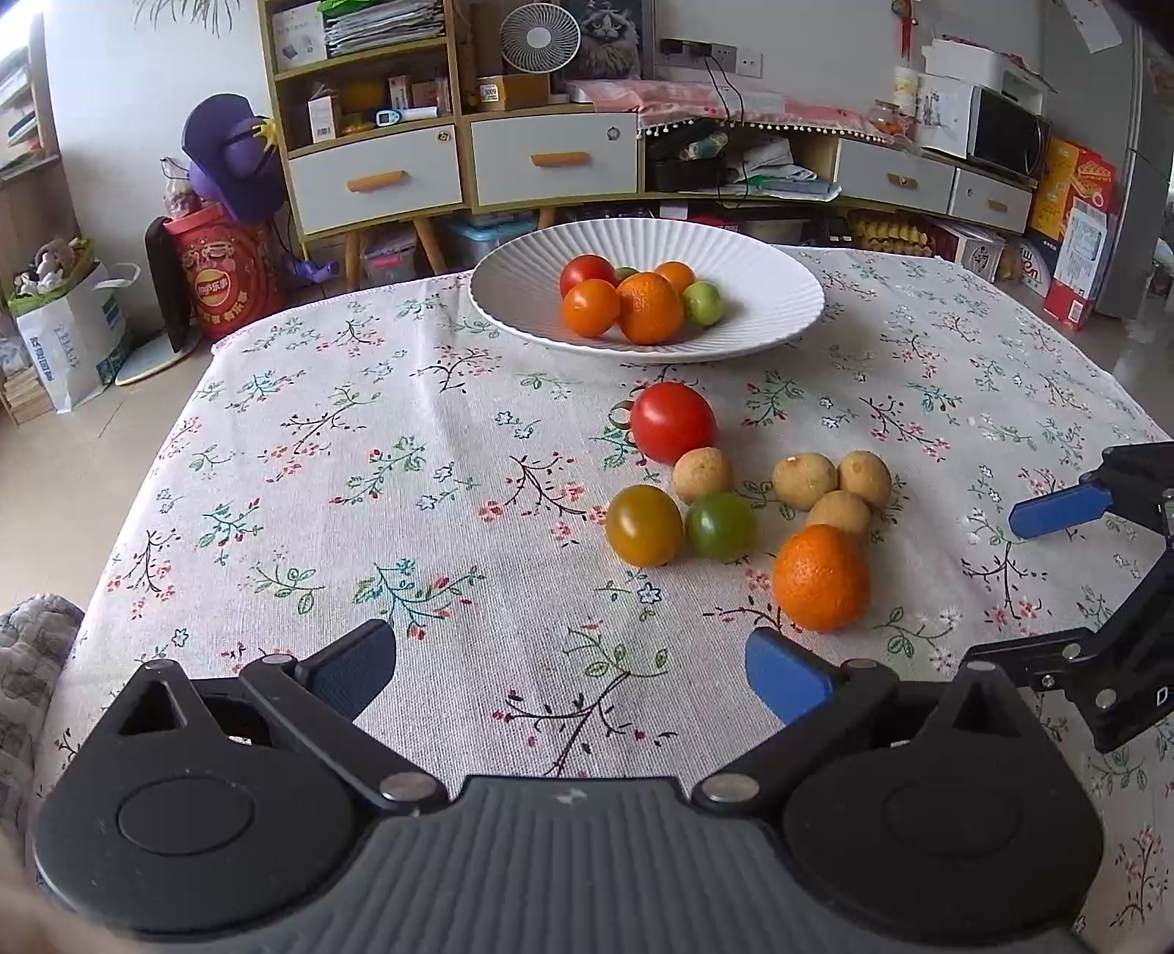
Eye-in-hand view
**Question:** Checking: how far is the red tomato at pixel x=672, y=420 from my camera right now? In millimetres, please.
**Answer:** 218 mm

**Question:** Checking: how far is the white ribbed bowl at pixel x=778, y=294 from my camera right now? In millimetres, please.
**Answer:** 294 mm

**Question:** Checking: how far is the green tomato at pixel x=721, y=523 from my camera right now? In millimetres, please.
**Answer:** 187 mm

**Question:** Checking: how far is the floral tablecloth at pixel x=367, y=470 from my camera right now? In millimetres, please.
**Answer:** 243 mm

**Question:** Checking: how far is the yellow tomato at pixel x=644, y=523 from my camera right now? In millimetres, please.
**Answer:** 186 mm

